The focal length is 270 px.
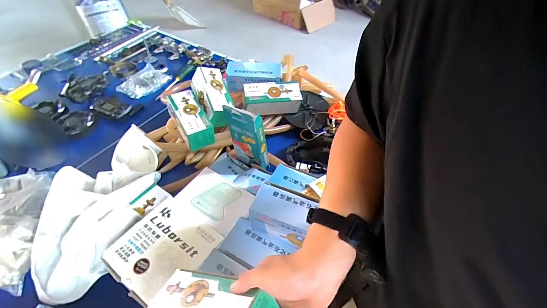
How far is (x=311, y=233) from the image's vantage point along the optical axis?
341 millimetres

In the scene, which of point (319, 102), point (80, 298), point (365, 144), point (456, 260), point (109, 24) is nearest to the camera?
point (456, 260)

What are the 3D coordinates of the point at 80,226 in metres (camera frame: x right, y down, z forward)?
(-0.431, 0.162, 0.602)

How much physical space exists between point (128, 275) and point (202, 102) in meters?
0.494

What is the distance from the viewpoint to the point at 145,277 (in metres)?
0.508

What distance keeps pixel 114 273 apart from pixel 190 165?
13.41 inches

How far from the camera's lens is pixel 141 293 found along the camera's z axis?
0.488 metres

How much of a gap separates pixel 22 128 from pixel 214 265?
826 mm

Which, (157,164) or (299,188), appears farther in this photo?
(157,164)

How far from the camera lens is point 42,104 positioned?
0.967m

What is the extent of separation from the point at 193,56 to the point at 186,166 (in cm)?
58.6

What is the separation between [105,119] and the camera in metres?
0.916

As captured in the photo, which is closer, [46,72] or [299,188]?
[299,188]

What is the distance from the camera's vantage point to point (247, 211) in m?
0.629

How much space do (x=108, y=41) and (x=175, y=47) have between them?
39.8 centimetres

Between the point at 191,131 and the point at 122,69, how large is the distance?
62.4 cm

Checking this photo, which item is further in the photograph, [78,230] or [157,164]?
[157,164]

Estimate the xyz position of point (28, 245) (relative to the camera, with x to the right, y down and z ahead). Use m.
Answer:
(-0.556, 0.209, 0.611)

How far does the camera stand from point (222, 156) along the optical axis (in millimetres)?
763

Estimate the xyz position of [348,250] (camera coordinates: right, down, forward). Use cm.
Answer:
(8.9, 11.4, 32.1)

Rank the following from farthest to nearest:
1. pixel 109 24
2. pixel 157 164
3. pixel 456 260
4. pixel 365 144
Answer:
pixel 109 24, pixel 157 164, pixel 365 144, pixel 456 260

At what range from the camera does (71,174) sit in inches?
25.40

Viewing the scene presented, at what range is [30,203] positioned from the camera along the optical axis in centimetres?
62.2
